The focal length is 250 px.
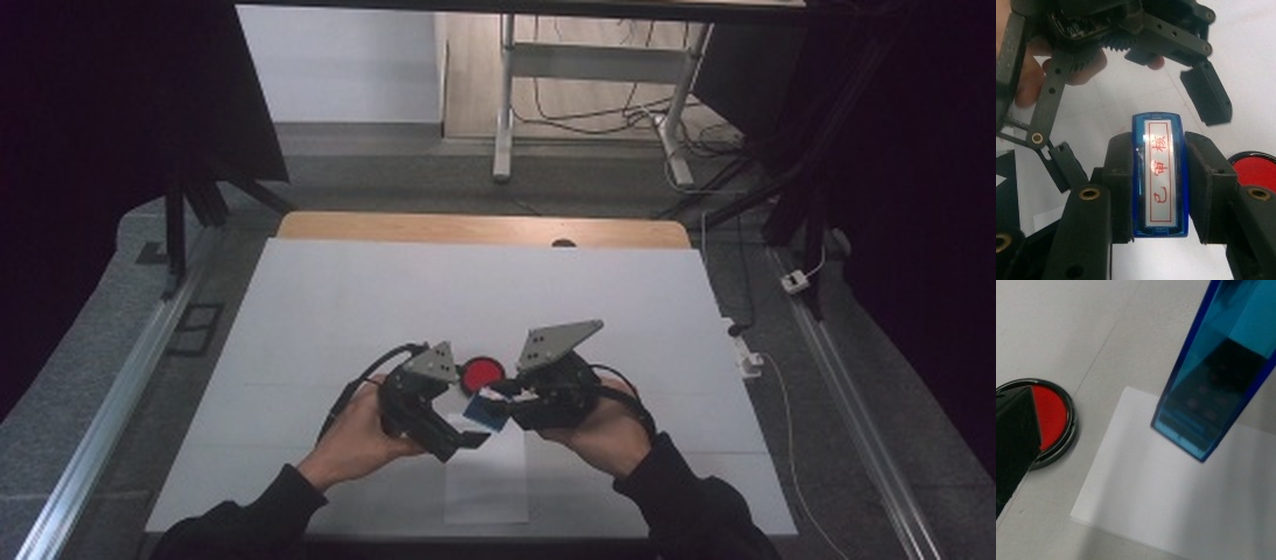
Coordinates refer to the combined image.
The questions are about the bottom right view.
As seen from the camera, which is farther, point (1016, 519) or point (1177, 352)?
point (1177, 352)

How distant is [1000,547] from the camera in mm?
154

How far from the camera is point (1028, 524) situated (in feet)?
0.527

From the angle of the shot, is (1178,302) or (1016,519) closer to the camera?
(1016,519)

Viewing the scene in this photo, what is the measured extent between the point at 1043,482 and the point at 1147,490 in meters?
0.070

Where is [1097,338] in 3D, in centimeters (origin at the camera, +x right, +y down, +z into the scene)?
(-3.5, -7.4, 23.2)

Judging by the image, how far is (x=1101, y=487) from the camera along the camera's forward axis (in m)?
0.173

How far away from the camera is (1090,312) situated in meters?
0.248

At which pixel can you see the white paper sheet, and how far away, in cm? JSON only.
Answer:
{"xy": [1191, 495], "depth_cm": 17.4}

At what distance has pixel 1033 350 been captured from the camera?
22.2 cm

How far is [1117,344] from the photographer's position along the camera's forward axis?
231mm

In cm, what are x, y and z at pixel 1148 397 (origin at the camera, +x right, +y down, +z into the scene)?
(1.0, -1.9, 20.7)

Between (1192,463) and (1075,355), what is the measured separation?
0.441ft

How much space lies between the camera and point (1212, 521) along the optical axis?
167 millimetres

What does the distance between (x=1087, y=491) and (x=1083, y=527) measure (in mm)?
23

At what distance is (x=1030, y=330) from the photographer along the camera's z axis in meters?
0.233

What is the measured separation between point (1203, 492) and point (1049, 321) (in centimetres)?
20.2

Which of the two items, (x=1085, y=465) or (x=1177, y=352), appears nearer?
(x=1085, y=465)
